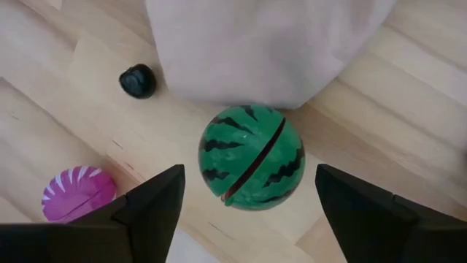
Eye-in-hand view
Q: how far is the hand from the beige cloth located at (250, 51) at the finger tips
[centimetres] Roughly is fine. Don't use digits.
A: Eight centimetres.
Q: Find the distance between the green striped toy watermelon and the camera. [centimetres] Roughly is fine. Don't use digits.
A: Twelve centimetres.
